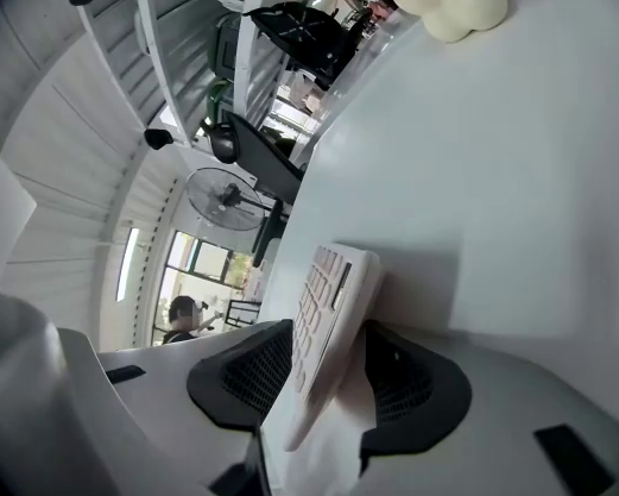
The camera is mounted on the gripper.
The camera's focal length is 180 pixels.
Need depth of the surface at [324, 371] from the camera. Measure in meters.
Roughly 0.093 meters from the viewpoint.
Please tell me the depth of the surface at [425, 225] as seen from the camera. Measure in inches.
Close to 3.6 inches.
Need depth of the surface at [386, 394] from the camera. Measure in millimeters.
About 69 millimeters from the camera.
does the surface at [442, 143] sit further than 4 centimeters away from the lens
Yes.
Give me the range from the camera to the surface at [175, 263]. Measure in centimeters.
About 361.4 centimeters from the camera.
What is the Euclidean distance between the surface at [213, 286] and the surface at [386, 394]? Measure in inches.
roughly 177.8 inches
